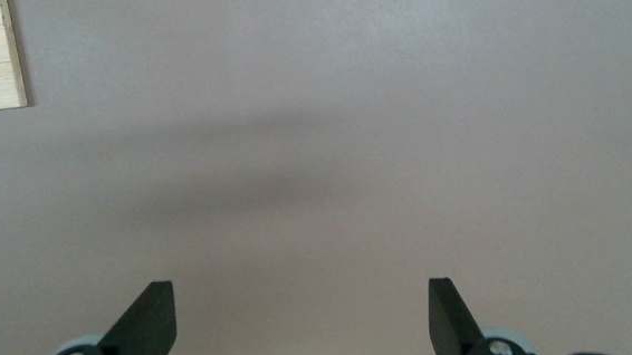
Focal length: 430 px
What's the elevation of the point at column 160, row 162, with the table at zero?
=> About 0.0 centimetres
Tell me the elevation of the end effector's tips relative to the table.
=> About 45.8 centimetres
